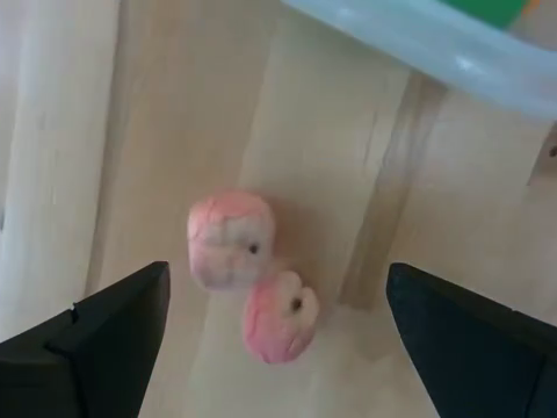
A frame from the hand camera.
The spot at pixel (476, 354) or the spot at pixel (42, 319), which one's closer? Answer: spot at pixel (476, 354)
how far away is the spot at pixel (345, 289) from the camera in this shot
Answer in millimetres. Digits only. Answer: 146
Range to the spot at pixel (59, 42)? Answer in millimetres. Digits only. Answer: 142
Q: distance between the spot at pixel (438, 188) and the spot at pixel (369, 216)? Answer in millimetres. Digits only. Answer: 25
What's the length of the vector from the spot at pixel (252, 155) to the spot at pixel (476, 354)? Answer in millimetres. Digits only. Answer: 95
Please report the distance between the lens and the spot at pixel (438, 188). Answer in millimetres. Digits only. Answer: 138
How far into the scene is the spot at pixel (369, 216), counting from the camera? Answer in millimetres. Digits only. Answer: 141
